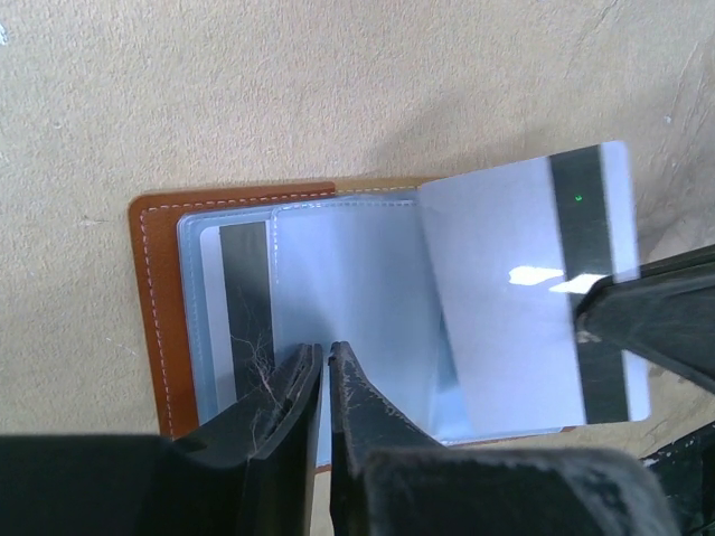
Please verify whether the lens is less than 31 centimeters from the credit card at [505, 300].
Yep.
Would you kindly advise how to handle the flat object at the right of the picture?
Please hold it gently by its edges, without bending it or scratching its surface.
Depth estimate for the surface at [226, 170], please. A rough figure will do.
13 centimeters.
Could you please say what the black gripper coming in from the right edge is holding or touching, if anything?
It is holding a white card with a black stripe near one edge.
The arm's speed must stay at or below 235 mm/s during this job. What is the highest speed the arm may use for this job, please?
235 mm/s
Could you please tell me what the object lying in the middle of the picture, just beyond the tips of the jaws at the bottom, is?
It looks like a brown and blue stitched wallet or card holder.
